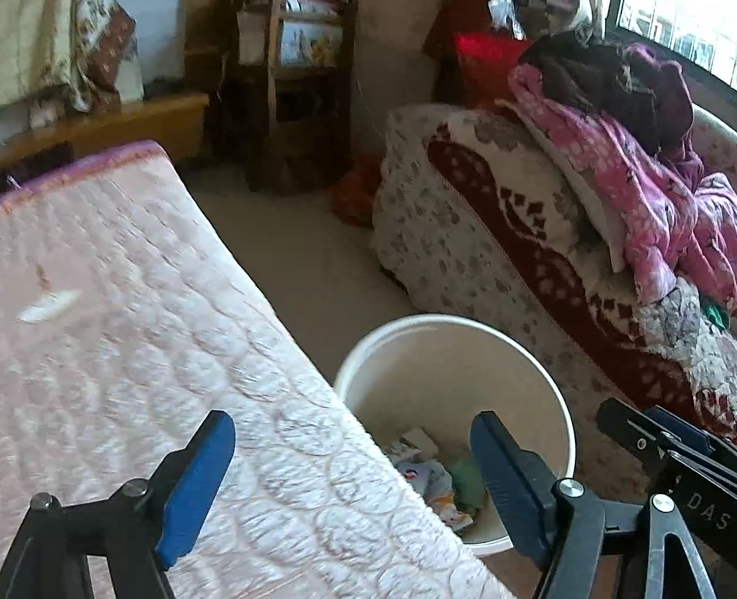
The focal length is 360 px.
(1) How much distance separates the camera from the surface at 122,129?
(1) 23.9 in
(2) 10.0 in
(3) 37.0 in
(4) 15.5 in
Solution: 3
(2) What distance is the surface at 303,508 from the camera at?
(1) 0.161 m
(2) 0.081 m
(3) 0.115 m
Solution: 1
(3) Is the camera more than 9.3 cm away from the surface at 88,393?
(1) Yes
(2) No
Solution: 1
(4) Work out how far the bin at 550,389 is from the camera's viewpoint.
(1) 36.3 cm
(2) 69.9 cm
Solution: 1
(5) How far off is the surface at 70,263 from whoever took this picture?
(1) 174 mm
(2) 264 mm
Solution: 2
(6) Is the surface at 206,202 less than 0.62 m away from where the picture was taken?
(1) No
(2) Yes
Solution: 1
